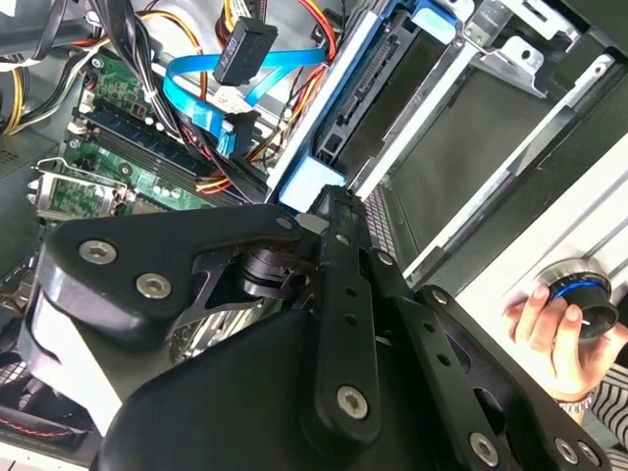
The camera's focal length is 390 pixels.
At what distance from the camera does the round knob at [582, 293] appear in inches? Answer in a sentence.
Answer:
It's 14.2 in away.
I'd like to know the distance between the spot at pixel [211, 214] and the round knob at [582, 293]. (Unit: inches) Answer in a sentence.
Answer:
It comes to 15.3 in.
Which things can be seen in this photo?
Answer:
There is a black robotic gripper, an open computer case with a green circuit board and cables, and a person's hand on a round black knob.
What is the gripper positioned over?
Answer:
An open computer case
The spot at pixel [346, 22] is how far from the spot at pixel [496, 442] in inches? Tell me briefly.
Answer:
approx 9.1 in
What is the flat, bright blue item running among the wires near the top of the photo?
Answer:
A cable
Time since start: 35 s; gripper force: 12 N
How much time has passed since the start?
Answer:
35 seconds have passed since the start.
